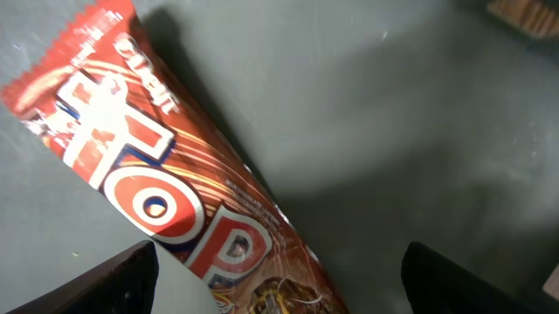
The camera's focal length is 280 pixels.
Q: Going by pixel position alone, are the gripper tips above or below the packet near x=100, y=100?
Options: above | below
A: below
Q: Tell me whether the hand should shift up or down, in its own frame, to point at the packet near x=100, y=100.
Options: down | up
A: up
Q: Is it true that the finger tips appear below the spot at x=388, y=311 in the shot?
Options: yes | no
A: no
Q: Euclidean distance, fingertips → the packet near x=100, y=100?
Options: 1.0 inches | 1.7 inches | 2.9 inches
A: 2.9 inches
